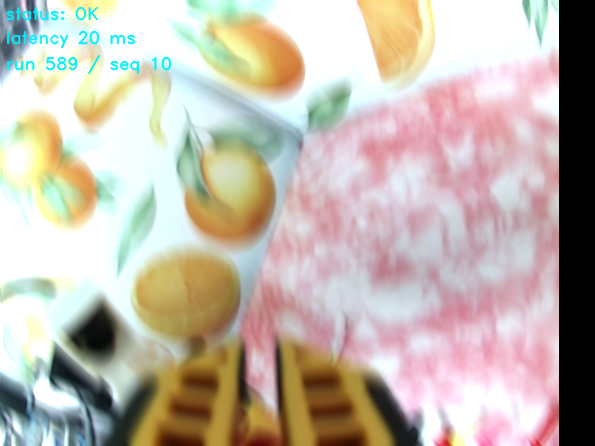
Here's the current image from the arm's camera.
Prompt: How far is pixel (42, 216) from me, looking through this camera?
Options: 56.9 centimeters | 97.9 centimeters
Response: 56.9 centimeters

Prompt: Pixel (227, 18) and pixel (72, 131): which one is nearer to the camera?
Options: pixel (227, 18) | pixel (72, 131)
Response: pixel (227, 18)

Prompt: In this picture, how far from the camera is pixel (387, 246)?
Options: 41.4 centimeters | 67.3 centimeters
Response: 41.4 centimeters

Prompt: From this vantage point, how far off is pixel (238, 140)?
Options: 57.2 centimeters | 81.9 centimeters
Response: 81.9 centimeters

